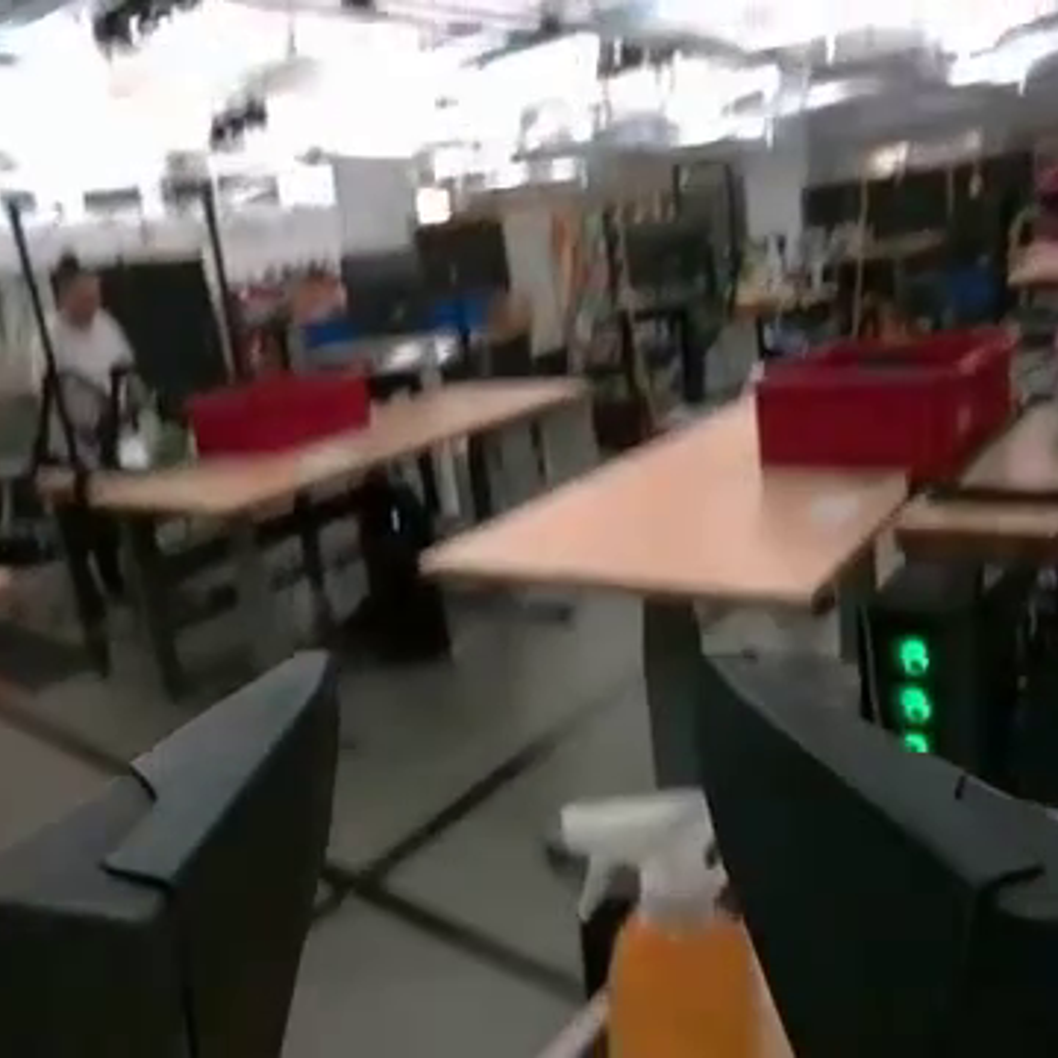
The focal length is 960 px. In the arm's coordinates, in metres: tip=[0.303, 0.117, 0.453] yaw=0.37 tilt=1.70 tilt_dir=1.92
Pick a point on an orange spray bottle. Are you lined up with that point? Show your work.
Orange spray bottle: at (686, 956)
Going straight down, the gripper lands: below the picture
Error right in the picture ≈ 0.070 m
Error up in the picture ≈ 0.312 m
Picture right, in the arm's axes = (cos(yaw), sin(yaw)) = (cos(0.37), sin(0.37)) = (0.932, 0.362)
Picture up, in the arm's axes = (-sin(yaw), cos(yaw)) = (-0.362, 0.932)
Move = error right · picture right + error up · picture up = 0.070 · (0.932, 0.362) + 0.312 · (-0.362, 0.932) = (-0.048, 0.316) m
Goal = tip + move = (0.303, 0.117) + (-0.048, 0.316) = (0.255, 0.433) m
Distance to move = √((-0.048)² + 0.316²) = 0.320 m
Lined up (within 0.02 m)? 0.320 ≥ 0.02, so no
